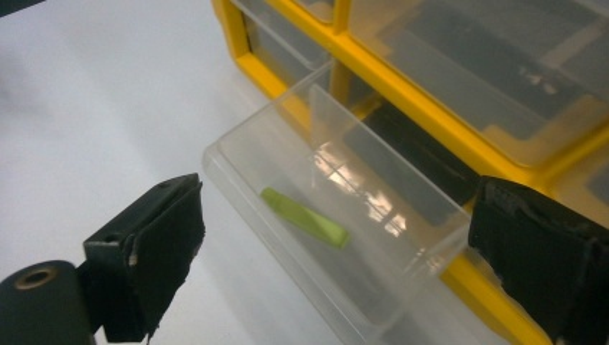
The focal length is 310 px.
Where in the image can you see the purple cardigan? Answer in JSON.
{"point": null}
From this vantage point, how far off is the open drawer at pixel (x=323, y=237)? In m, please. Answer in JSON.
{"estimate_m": 0.210}
